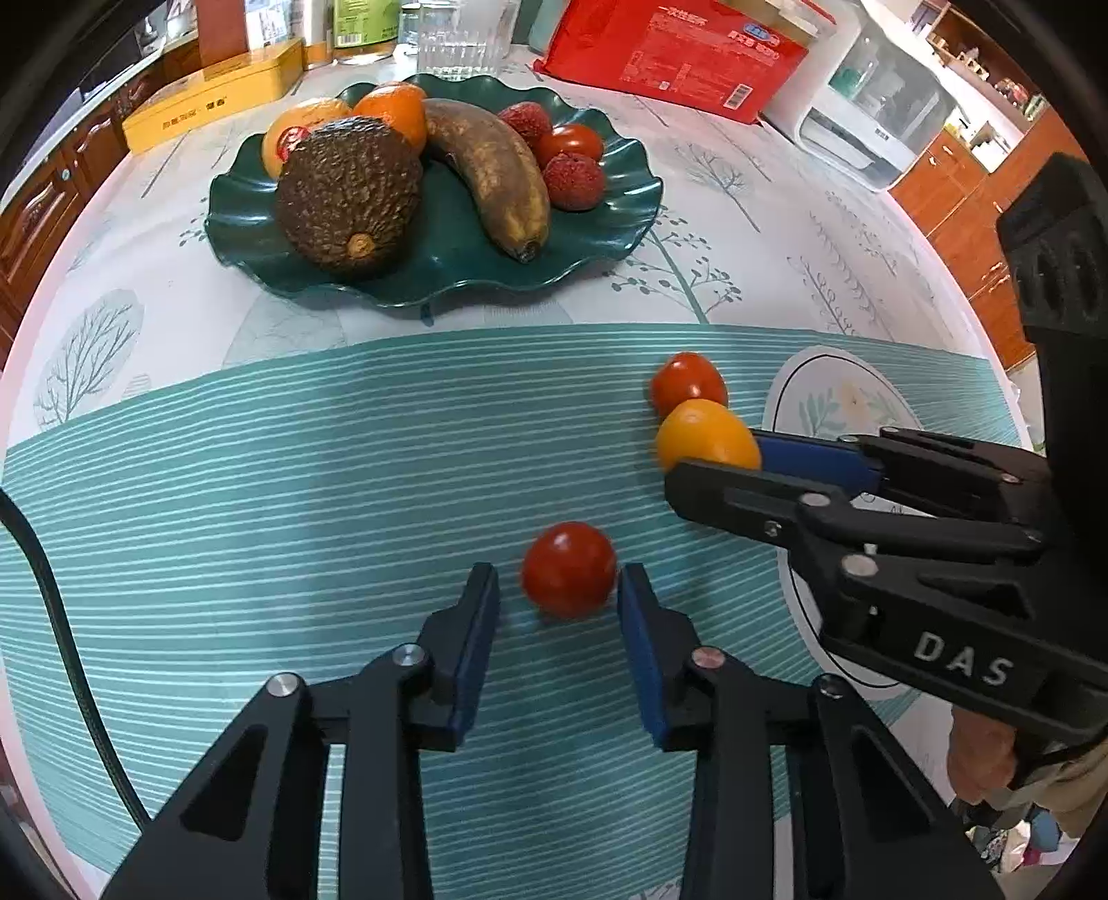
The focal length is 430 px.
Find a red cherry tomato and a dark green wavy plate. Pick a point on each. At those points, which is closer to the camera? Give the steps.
Red cherry tomato: pixel (567, 573), depth ≈ 11.0 cm
Dark green wavy plate: pixel (448, 254), depth ≈ 16.1 cm
Depths: 11.0 < 16.1
Closer to the camera: red cherry tomato
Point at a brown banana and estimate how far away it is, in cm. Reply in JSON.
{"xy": [498, 167], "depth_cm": 14.7}
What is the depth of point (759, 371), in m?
0.188
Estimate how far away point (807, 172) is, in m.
0.342
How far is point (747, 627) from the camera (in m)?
0.142
